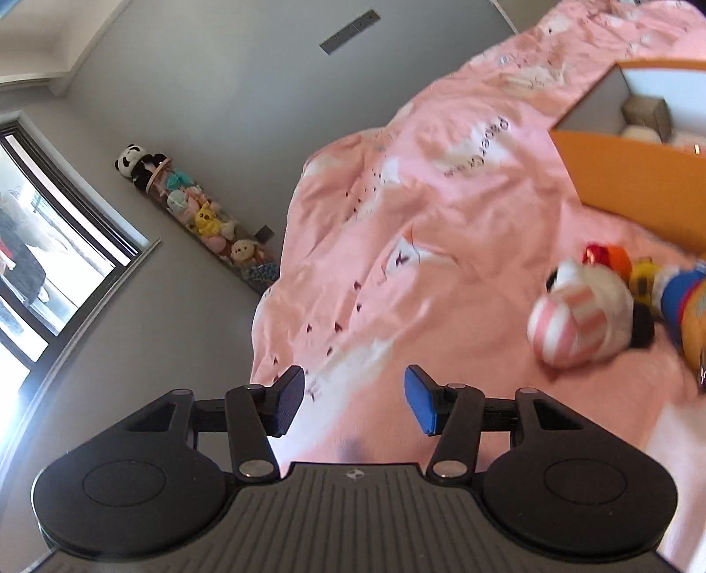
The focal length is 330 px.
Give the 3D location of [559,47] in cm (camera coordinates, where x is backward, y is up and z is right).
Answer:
(-60.3, 70.9, 59.1)

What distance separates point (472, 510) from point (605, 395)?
170 millimetres

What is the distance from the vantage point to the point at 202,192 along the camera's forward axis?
182.5cm

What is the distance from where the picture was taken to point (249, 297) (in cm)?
206.5

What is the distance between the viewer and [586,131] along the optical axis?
29.2 cm

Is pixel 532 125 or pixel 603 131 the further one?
pixel 532 125

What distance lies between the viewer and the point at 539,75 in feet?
1.808

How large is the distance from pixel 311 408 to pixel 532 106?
58.1cm

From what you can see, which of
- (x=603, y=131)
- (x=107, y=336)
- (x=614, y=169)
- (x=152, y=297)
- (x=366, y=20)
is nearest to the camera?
(x=614, y=169)

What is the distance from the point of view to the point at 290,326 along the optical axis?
1.668 feet

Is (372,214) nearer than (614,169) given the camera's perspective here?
No

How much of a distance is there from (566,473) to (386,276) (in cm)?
37.0

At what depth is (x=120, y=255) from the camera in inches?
57.73

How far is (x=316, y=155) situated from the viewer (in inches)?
38.31

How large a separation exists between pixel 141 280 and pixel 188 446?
161.0cm

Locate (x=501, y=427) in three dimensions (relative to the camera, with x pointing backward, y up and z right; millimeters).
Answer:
(-88, -41, 45)

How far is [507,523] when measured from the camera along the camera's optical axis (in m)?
0.042

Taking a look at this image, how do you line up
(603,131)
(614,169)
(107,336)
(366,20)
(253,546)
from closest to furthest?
(253,546) → (614,169) → (603,131) → (107,336) → (366,20)

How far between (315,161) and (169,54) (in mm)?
1600

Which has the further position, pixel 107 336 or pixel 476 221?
pixel 107 336

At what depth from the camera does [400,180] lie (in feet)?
1.989

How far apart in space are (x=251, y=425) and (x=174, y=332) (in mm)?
1495

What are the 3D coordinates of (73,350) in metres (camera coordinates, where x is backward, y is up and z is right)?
(-0.827, -0.198, -0.978)
